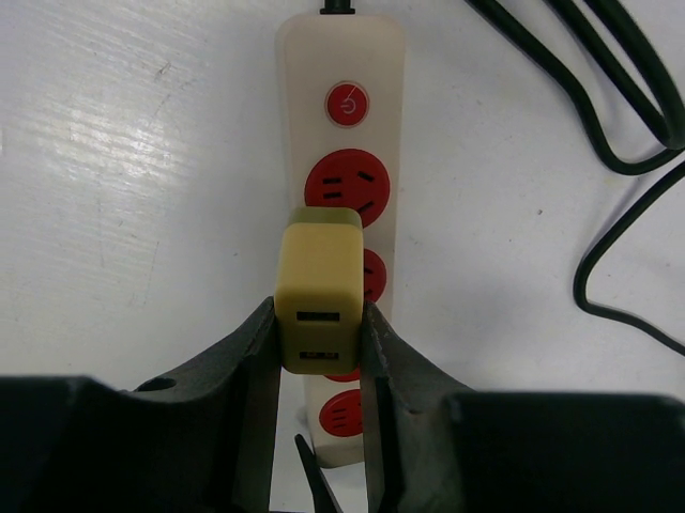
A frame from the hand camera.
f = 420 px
Q1. So how far is the point at <153, 437> from the cream power strip @ <343, 160>?
A1. Looks like 5.4 in.

Q2. Compute the depth of the cream power strip @ <343, 160> in camera coordinates.
A2. 6.6 in or so.

Q3. the depth at the yellowish block plug @ <319, 289>?
A3. It's roughly 5.1 in from the lens.

